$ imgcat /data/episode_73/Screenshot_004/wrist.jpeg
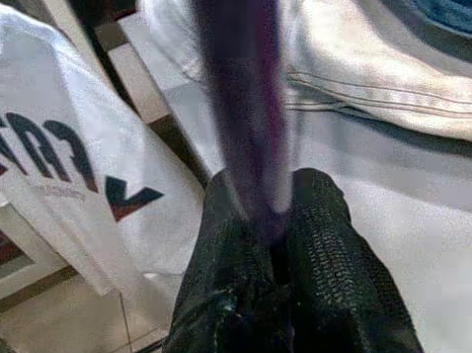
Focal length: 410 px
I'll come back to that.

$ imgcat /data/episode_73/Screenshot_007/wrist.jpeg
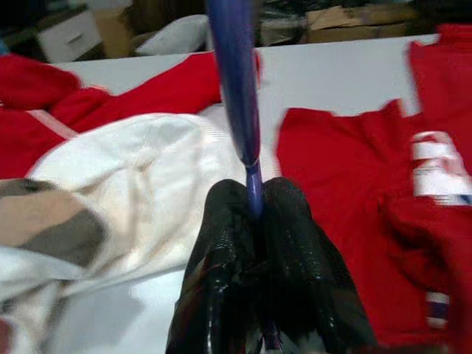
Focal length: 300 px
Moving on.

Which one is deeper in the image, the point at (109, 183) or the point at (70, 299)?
the point at (109, 183)
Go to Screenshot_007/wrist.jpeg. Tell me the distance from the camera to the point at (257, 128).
0.067 m
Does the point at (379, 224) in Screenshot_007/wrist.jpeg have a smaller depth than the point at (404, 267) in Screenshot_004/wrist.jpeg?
no
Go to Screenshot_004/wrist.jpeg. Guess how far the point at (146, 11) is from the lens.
0.272 m
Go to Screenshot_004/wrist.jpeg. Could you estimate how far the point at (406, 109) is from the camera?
0.203 m
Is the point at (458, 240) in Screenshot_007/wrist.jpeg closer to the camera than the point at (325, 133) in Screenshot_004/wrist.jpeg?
yes
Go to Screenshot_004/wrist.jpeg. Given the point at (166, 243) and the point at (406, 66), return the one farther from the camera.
the point at (166, 243)
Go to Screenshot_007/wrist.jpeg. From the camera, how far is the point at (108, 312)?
0.202 m
